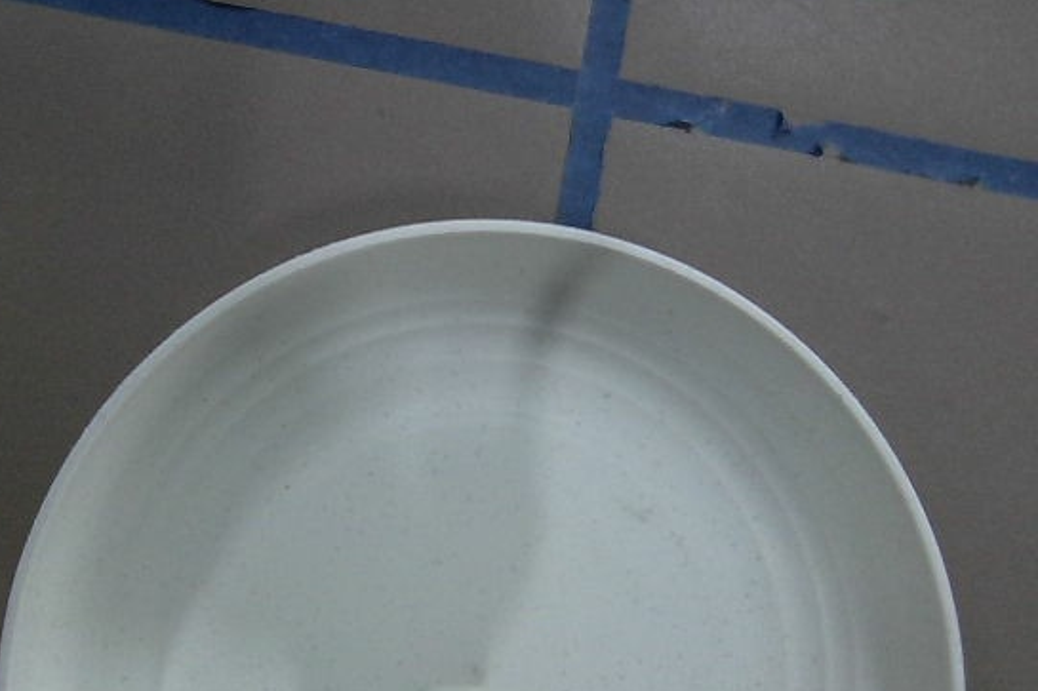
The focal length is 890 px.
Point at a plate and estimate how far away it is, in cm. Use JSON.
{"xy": [515, 455], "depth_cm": 21.2}
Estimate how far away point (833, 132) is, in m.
0.225
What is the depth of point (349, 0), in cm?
22.2
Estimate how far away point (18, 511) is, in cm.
21.0
